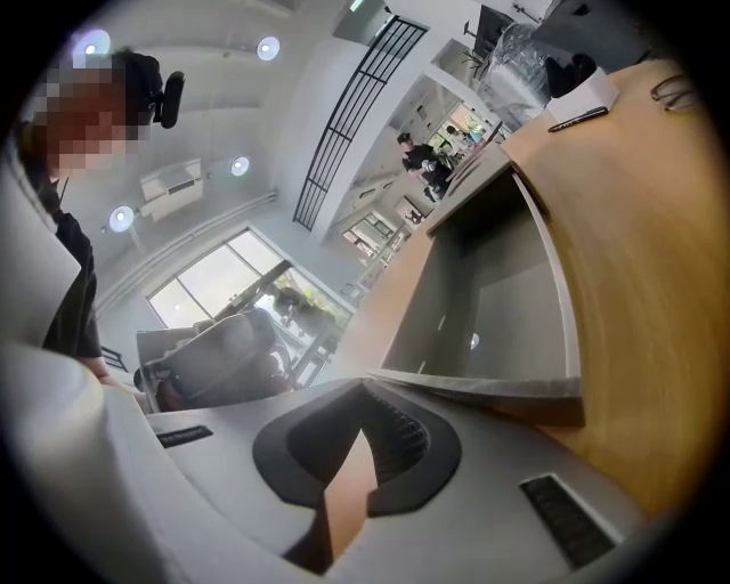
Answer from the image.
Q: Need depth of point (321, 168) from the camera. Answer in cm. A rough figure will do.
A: 483 cm or so.
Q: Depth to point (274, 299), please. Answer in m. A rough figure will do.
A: It's about 4.91 m away.
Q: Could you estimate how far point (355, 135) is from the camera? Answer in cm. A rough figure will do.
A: I'd say 382 cm.
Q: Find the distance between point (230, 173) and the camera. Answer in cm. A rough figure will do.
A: 429 cm.
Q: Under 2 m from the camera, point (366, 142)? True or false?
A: false
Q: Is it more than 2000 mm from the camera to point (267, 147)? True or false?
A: true
